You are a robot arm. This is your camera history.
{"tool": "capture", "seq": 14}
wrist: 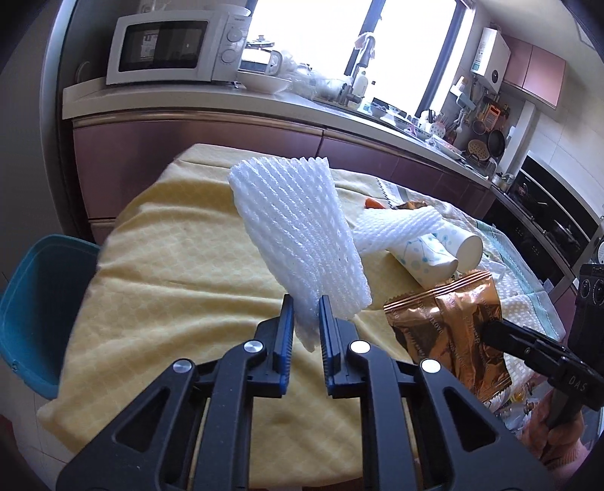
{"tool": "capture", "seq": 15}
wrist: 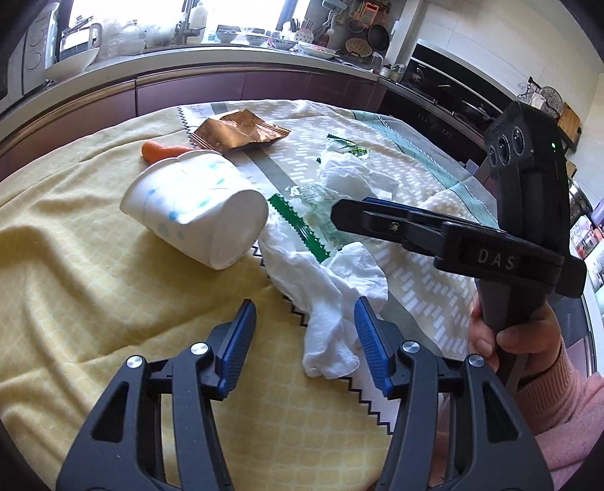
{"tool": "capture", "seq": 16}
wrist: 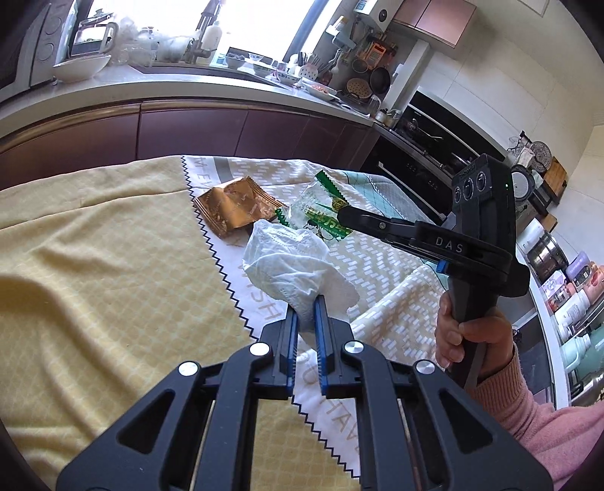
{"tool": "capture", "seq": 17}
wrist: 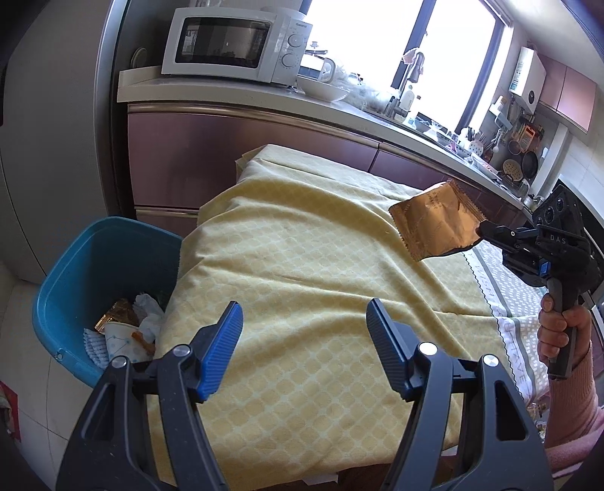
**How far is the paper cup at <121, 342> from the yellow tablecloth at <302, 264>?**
27.6 cm

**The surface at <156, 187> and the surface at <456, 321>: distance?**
74.4 cm

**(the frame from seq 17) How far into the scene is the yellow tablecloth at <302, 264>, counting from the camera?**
20.9 cm

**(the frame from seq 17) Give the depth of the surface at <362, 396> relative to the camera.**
13.3 cm

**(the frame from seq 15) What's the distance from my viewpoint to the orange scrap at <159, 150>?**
18.0 cm

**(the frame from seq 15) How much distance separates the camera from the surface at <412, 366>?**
6.7 cm

